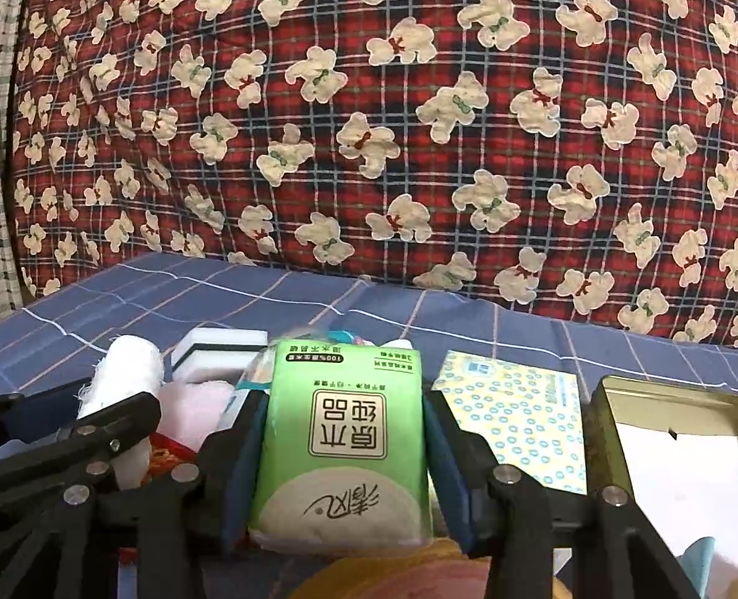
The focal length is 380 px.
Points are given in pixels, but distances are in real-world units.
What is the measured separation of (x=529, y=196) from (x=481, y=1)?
226 millimetres

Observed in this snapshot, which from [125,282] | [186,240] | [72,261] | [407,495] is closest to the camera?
[407,495]

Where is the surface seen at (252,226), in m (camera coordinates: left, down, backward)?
(0.158, -0.100, -0.493)

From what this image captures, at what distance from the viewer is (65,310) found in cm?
34.7

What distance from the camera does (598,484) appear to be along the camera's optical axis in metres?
0.165

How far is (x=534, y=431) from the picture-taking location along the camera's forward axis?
170mm

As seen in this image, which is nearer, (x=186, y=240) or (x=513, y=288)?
(x=513, y=288)

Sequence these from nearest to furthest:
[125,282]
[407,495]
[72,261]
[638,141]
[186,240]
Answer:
[407,495]
[638,141]
[125,282]
[186,240]
[72,261]

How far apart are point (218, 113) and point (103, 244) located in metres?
0.392

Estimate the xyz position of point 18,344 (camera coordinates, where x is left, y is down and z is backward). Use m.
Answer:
(0.363, 0.047, -0.267)

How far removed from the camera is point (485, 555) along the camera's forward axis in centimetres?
6.5

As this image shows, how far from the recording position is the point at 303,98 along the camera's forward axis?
0.390 metres

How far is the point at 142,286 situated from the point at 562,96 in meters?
0.551

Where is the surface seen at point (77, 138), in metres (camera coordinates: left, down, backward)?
(0.574, -0.326, -0.542)

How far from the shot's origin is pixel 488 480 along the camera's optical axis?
0.076 meters

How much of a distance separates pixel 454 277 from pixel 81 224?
70.8 centimetres

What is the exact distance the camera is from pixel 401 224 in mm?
435

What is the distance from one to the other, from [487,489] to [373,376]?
0.176 feet

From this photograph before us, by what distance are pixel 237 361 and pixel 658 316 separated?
19.84 inches

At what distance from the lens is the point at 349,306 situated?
0.414m

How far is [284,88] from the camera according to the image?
0.389 meters

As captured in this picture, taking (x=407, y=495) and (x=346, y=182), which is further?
(x=346, y=182)

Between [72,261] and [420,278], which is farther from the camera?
[72,261]
